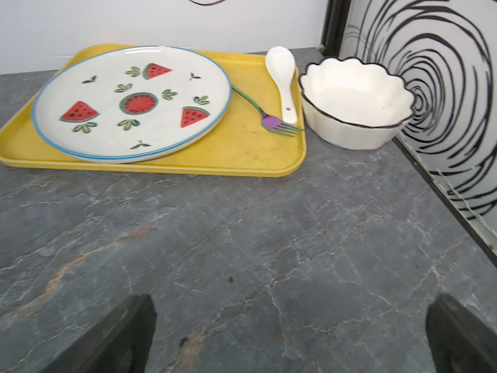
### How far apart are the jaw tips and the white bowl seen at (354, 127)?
About 8.9in.

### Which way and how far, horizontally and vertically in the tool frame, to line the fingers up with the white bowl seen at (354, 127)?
2.5in to the right; 1.3in down.

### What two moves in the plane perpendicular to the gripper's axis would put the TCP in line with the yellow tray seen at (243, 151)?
2.0in to the left; 2.3in down.

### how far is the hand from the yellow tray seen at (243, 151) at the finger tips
About 8.9in.

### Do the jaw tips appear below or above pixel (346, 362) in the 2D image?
Above.

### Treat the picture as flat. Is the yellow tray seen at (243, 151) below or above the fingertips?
Above.

